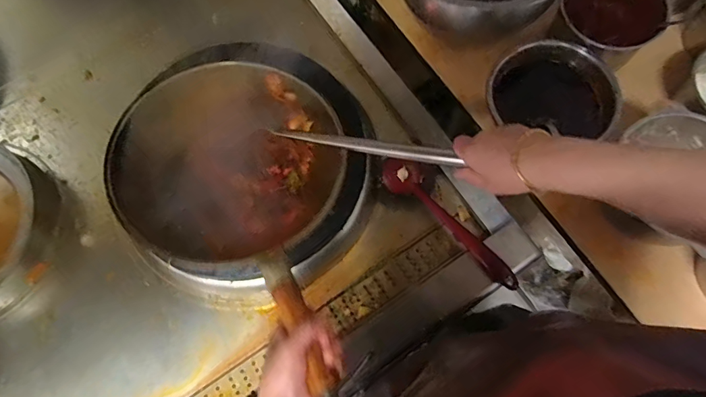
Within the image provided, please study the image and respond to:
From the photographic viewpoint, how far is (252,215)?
0.653 m

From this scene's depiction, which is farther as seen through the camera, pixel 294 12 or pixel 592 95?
pixel 294 12

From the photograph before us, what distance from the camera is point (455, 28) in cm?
66.2

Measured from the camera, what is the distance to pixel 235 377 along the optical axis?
0.683 metres

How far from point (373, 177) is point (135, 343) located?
0.453m

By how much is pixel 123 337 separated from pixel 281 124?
41.2 cm

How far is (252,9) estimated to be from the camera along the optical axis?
87.3 centimetres

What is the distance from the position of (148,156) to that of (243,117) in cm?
14.2

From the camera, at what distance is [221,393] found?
67.7 centimetres

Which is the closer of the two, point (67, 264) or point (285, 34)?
point (67, 264)

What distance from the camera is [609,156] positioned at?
0.402 m

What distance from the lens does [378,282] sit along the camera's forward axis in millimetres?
716

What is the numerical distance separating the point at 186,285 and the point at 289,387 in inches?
13.87

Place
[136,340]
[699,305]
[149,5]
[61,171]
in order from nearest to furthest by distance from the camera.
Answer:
[699,305] < [136,340] < [61,171] < [149,5]

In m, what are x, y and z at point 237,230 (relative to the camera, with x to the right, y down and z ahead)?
(-0.165, 0.046, 0.641)

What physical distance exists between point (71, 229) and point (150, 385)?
292mm

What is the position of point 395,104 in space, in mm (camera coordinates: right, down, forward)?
(74, -165, 785)

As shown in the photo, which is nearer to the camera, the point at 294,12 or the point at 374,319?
the point at 374,319

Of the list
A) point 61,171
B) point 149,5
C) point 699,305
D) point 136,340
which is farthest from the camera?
point 149,5

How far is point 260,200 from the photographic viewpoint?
66.1 centimetres

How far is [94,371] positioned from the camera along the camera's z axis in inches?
26.97

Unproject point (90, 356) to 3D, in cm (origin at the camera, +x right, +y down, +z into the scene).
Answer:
(-40.5, 24.4, 69.2)

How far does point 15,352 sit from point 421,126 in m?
0.741
